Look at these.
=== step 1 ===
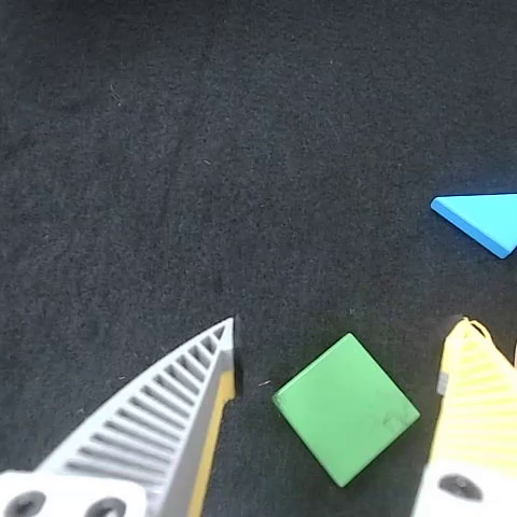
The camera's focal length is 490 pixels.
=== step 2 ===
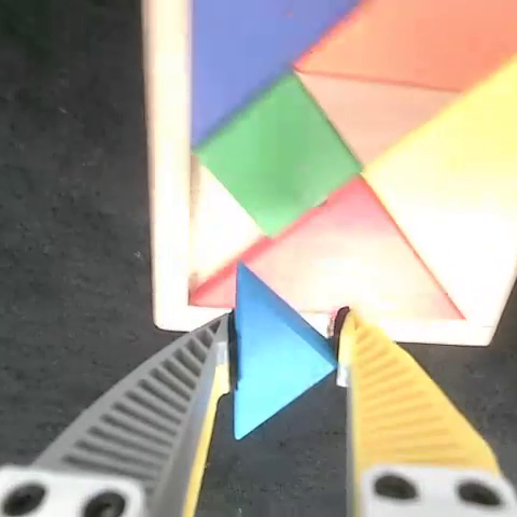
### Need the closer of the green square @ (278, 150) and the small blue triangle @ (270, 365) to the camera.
the small blue triangle

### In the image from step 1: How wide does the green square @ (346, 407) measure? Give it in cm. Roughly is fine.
4 centimetres

